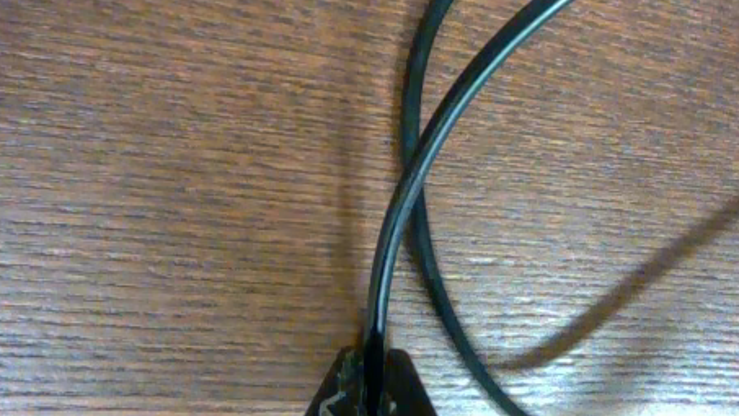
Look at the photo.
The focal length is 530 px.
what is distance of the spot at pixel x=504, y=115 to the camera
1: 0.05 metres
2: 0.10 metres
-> 2
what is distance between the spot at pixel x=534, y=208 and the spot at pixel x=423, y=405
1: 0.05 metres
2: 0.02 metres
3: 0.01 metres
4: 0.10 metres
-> 1
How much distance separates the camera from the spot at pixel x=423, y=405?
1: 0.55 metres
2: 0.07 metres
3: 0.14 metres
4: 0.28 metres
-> 2
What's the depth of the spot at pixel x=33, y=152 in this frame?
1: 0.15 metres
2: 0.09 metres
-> 2
